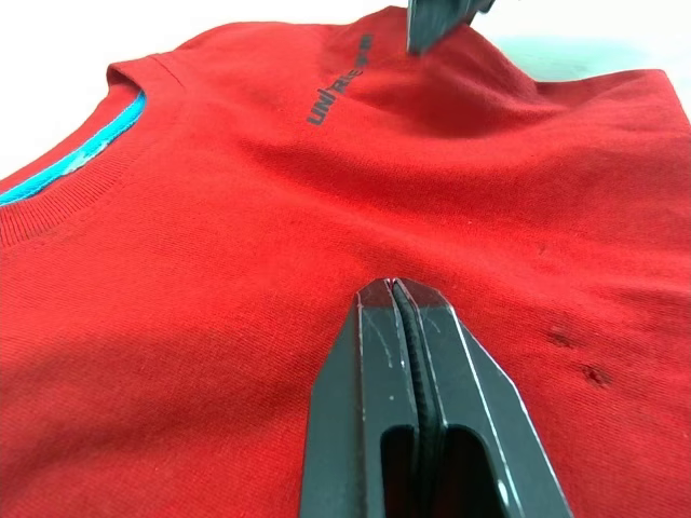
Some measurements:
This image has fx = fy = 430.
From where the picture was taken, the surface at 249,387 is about 8 centimetres away.
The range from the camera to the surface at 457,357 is 6 centimetres.
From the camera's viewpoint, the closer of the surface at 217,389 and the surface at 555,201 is the surface at 217,389.
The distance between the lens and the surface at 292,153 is 13 centimetres.
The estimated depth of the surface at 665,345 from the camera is 9 centimetres.
